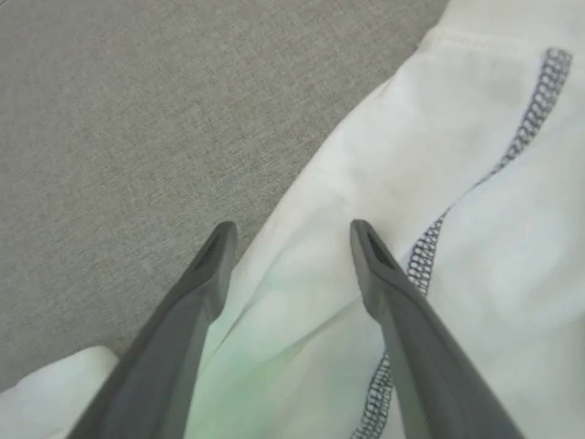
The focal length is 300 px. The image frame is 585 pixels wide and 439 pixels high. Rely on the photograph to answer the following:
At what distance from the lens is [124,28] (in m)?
0.165

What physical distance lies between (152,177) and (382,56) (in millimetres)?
120

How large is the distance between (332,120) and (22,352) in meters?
0.203

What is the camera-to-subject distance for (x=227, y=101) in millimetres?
141

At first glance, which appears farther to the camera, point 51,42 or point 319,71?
point 51,42

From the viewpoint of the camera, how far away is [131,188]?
0.485 ft

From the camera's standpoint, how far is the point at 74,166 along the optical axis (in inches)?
6.25

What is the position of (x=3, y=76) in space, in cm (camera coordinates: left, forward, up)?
(20.1, 19.0, 9.9)

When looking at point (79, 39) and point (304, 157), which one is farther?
point (79, 39)

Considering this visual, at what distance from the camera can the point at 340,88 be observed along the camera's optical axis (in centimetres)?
12.9

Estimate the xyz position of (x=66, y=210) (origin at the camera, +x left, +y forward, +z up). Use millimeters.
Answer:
(123, 157, 5)

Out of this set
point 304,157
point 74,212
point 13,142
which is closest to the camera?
point 304,157

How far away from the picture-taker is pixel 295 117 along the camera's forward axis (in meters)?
0.132

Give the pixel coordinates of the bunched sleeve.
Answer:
(290,286)

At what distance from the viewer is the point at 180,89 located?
14.9cm

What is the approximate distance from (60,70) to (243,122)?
0.134 m

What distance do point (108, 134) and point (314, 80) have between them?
113 millimetres

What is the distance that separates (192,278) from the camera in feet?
0.274
